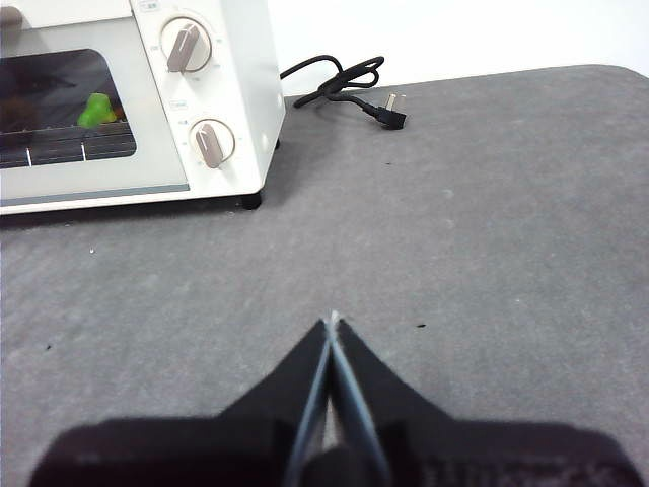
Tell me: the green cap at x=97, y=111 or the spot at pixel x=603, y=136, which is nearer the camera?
The green cap at x=97, y=111.
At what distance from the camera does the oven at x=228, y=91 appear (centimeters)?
35 cm.
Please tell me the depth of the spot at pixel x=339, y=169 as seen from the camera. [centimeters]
49 cm.
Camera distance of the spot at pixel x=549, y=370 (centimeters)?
25 cm.
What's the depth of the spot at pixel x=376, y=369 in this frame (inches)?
4 in.
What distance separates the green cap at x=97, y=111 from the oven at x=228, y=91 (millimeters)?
115 mm.
